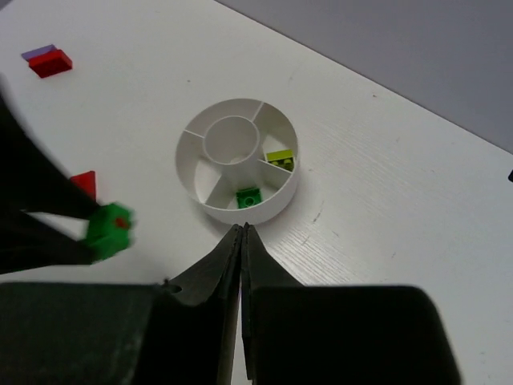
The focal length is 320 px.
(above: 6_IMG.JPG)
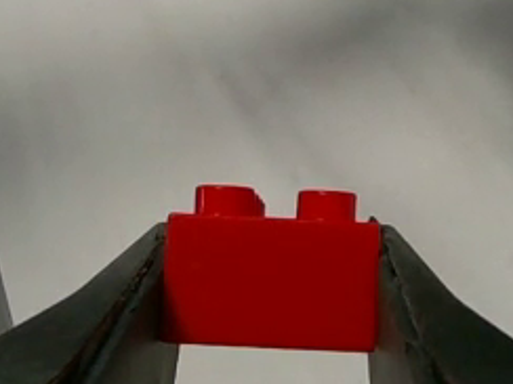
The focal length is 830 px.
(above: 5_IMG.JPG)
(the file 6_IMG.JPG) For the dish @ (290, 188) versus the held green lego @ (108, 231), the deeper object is the dish.
